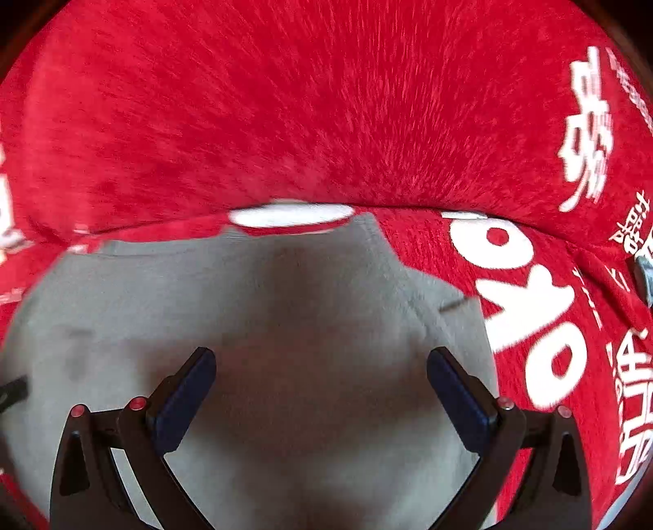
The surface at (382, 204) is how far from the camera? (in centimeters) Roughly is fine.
Around 19 centimeters.
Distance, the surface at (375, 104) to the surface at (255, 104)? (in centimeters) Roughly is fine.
Around 7 centimeters.
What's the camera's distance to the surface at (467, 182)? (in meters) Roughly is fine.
Around 0.16 meters.
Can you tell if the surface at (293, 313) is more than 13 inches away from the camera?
No.
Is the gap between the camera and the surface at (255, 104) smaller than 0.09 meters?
No.
